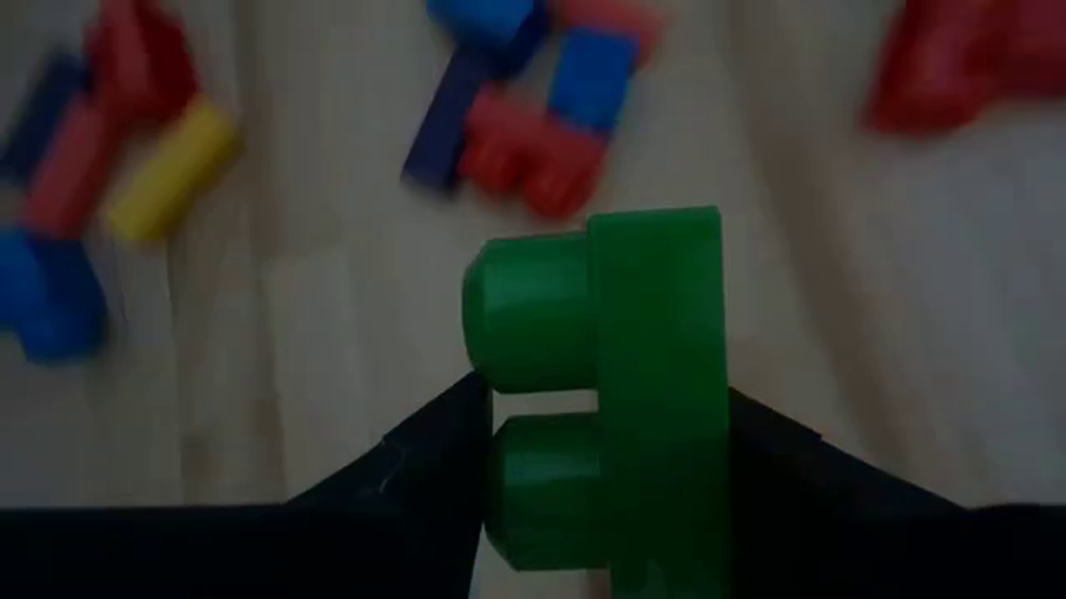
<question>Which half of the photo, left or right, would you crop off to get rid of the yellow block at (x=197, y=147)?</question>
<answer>Left.</answer>
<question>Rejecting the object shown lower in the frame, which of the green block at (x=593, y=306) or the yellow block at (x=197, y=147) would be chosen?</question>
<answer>The yellow block.</answer>
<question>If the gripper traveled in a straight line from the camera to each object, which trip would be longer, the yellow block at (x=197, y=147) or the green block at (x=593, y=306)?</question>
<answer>The yellow block.</answer>
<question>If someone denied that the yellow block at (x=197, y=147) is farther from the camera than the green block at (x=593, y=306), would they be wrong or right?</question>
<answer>Wrong.</answer>
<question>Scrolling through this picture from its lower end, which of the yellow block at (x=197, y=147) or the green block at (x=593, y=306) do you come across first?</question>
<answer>The green block.</answer>
